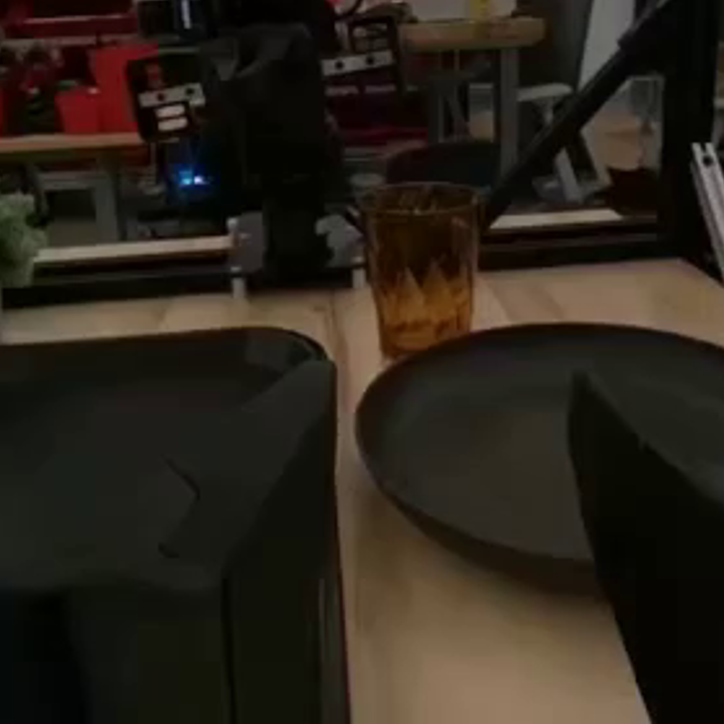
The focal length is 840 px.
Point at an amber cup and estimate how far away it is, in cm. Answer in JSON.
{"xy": [424, 214], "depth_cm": 55.9}
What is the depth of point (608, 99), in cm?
77.8
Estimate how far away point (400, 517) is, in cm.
40.3
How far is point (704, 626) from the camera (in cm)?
7.3
